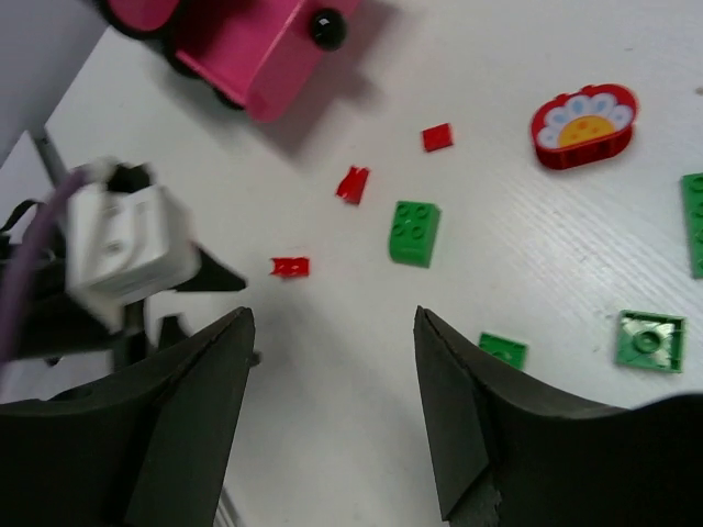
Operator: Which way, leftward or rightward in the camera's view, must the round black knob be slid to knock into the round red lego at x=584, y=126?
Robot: Rightward
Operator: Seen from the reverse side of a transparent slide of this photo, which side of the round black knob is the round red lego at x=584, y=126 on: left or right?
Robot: Left
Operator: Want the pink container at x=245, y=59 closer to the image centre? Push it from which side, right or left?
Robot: Left
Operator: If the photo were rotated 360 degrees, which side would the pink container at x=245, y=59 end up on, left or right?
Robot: Left
